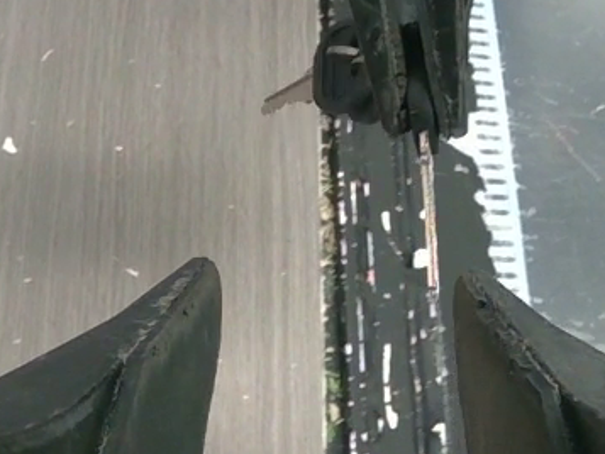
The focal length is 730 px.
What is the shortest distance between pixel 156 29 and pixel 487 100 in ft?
0.77

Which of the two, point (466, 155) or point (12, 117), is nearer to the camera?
point (12, 117)

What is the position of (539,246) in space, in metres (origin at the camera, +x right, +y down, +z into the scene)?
(0.162, 0.013, 0.494)

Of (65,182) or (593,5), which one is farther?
(593,5)

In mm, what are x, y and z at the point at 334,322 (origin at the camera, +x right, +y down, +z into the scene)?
(21, 59, 460)

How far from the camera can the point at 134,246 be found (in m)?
0.44

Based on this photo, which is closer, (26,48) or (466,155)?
(26,48)

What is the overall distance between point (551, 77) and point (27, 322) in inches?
15.59

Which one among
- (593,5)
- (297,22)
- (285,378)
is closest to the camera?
(285,378)

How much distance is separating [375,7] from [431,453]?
0.36 metres

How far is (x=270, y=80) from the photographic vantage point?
0.49m

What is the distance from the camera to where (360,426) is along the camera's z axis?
440 mm

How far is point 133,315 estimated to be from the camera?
111 millimetres

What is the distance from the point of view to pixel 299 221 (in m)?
0.47

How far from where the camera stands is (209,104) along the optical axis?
0.48 m

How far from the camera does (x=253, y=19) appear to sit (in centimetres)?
50.3

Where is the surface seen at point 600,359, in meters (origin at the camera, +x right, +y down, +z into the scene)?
(0.039, 0.017, 0.094)

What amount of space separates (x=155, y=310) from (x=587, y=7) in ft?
1.79

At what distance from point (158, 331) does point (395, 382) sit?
0.36 meters

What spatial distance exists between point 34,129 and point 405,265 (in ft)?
0.81

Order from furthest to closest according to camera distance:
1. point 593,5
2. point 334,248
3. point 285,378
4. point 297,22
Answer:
point 593,5
point 297,22
point 334,248
point 285,378

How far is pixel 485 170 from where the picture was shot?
1.649 feet

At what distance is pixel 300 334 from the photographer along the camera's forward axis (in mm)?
449
